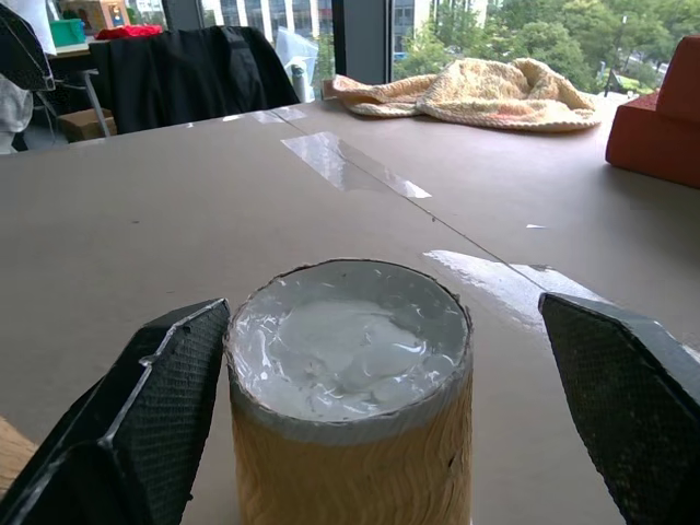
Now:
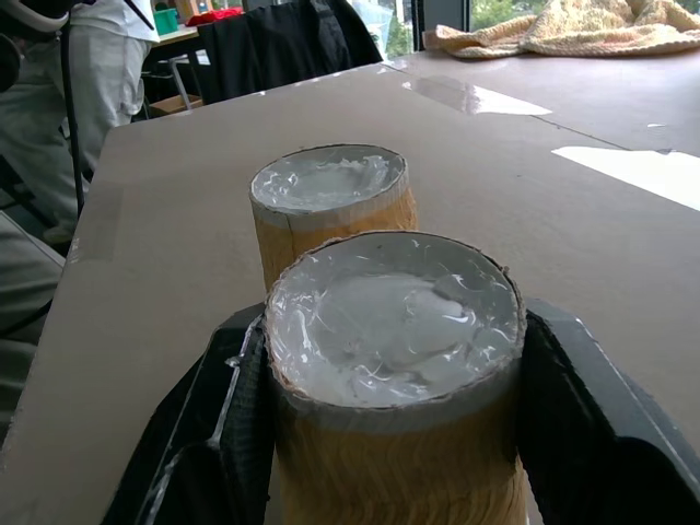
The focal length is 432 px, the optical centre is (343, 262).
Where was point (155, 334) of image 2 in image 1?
out of view
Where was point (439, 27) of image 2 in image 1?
[337, 78]
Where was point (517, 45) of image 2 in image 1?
[414, 105]
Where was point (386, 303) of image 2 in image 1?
moved
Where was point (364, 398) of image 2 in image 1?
moved
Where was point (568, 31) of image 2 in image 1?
[465, 96]
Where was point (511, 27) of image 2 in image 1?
[410, 85]
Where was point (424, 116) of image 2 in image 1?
[295, 186]
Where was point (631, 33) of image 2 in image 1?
[524, 106]
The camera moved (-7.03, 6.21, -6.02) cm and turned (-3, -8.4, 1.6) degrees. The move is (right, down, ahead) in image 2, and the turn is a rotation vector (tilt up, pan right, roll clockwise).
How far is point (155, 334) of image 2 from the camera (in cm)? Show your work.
In image 1: out of view, so can't triangulate
Depth by eye ≈ 22.1 cm
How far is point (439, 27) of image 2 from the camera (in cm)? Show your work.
In image 1: (337, 78)
Lens distortion: small
Without the rotation = (337, 78) rotated by (3, 8.4, -1.6) degrees = (396, 48)
Disparity in x = 396 − 439 = -43 px
Pixels from centre = 396 − 343 = 53 px
Depth = (focal length × move right − pixels from centre × move ahead) / disparity = (432 × (-7.03) − 53 × (-6.02)) / (-43) = (-3036.96 − (-319.06)) / (-43) = -2717.9 / (-43) = 63.2 cm
